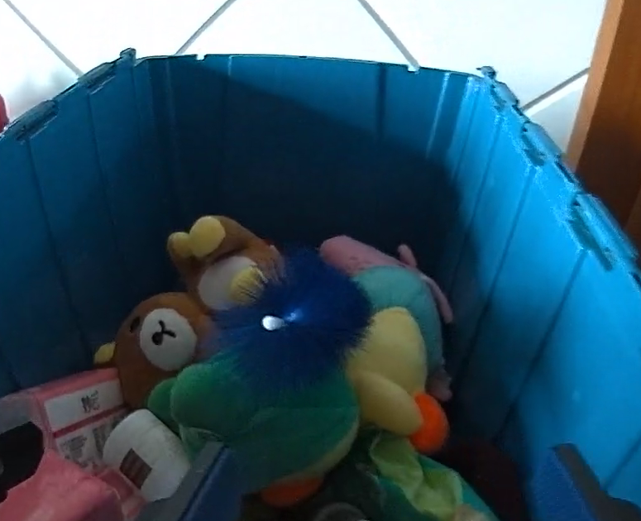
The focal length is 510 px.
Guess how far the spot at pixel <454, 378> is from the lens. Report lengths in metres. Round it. 0.42 m
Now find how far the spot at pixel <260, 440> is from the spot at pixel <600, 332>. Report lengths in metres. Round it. 0.18 m
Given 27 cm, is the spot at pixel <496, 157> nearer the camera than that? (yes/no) no
